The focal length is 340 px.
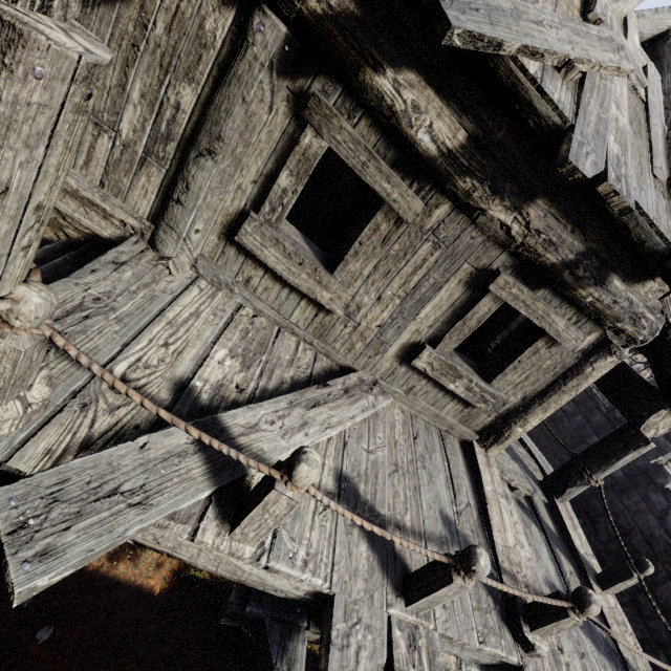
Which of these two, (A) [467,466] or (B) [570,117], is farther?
(A) [467,466]

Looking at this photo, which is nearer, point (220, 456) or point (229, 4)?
point (220, 456)

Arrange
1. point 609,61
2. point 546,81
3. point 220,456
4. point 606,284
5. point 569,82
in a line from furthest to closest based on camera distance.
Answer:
point 606,284
point 609,61
point 569,82
point 546,81
point 220,456

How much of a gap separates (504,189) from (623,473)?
10072 millimetres

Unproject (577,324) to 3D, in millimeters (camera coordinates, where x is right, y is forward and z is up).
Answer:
(2741, 3805, 125)

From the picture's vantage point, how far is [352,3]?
8.13 feet

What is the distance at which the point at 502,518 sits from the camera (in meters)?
4.09

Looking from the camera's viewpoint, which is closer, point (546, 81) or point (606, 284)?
point (546, 81)

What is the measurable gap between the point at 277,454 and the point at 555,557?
4588 millimetres

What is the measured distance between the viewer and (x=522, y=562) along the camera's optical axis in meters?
3.80

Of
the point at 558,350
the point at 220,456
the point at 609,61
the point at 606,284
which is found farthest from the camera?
the point at 558,350

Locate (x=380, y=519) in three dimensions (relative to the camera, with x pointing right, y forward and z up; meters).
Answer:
(0.39, 2.94, -1.61)

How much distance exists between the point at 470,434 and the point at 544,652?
224 cm

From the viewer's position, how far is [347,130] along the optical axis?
2.89 metres

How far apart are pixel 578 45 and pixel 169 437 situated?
4255 millimetres

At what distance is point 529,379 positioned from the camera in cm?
420

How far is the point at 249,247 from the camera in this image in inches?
133

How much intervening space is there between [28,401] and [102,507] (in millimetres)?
684

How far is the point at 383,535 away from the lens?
2.23m

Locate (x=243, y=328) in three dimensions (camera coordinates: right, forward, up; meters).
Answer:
(-0.95, 3.47, 0.07)

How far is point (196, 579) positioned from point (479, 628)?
3.03 metres

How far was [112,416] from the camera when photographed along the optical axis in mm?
2115

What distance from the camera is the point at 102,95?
9.16 ft
